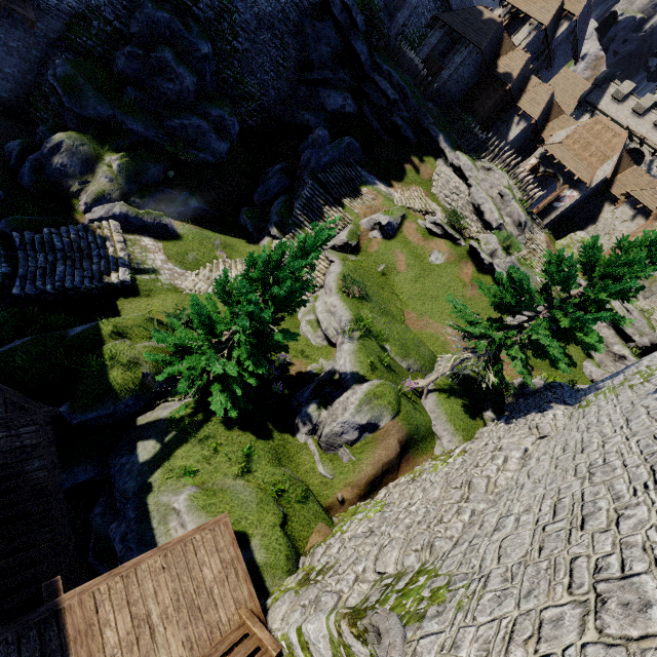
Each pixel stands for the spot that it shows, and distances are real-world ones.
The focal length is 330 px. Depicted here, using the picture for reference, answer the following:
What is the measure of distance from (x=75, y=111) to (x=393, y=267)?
67.5ft

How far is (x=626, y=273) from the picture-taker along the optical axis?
10.2 metres

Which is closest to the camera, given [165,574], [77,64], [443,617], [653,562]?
[653,562]

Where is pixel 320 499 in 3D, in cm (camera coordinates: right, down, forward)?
(-25, 562, 1080)

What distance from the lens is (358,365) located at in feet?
41.5

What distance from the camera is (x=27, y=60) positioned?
19.3 m

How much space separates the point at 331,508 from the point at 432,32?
142 feet

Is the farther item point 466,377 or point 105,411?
point 466,377

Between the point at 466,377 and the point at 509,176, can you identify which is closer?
the point at 466,377

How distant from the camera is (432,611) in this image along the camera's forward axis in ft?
15.3

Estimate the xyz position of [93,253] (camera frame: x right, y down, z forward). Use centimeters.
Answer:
(-1069, -344, 1498)

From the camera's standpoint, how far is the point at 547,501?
5.92 m

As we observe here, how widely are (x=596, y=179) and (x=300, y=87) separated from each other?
27.6 metres

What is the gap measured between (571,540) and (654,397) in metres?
6.09

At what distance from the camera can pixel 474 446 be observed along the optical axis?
11469 millimetres

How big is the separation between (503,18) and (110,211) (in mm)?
39305

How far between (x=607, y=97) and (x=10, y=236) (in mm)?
60246

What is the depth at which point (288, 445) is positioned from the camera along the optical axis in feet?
39.0

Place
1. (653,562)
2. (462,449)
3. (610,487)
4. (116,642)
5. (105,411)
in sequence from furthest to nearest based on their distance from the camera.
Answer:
(462,449), (105,411), (116,642), (610,487), (653,562)

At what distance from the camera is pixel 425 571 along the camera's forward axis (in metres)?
6.06

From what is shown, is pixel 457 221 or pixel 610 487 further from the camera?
pixel 457 221

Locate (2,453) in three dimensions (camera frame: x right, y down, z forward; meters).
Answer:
(-7.53, 2.88, 7.59)

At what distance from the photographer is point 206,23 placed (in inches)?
846
